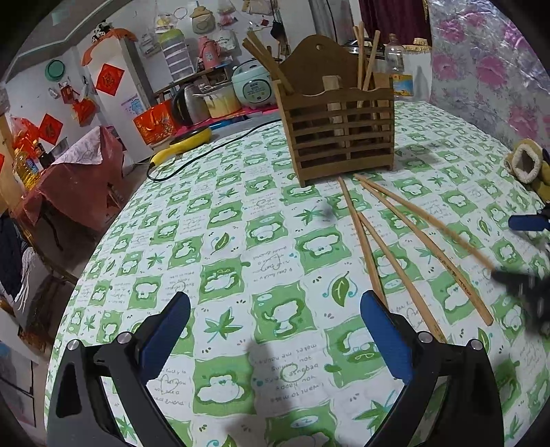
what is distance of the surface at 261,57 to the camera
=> 18.7 centimeters
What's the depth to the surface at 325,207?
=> 22.7 centimeters
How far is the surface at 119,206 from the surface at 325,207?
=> 192.0 centimeters
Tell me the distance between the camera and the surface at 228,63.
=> 151.2 centimeters
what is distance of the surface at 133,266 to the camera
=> 22.4 centimeters
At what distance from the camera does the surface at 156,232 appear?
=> 26.7 centimeters
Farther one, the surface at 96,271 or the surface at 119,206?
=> the surface at 119,206
